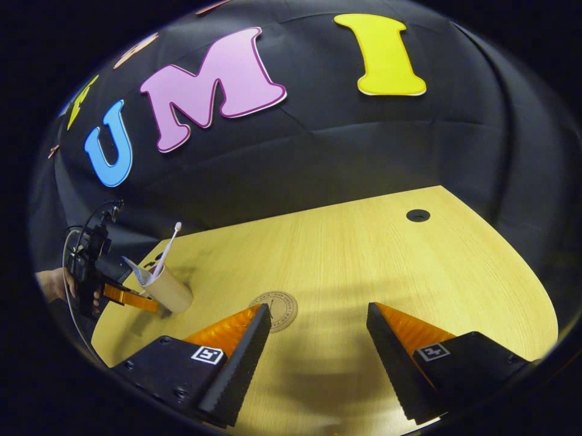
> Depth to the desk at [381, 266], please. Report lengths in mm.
285 mm
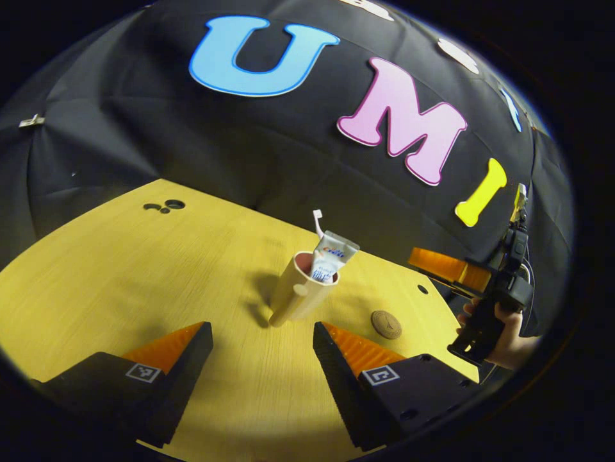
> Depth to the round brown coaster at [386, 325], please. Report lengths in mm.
387 mm
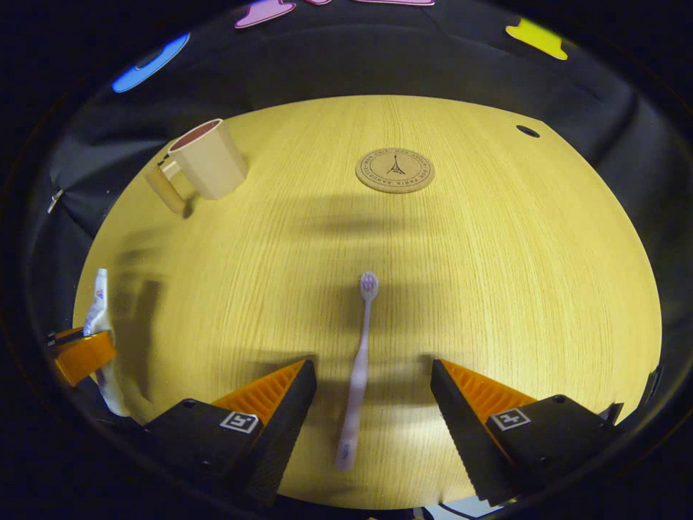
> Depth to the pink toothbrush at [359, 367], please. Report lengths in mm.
152 mm
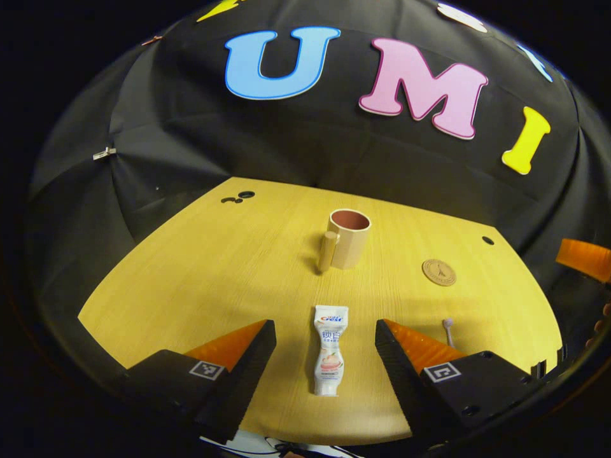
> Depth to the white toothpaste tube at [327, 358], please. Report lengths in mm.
180 mm
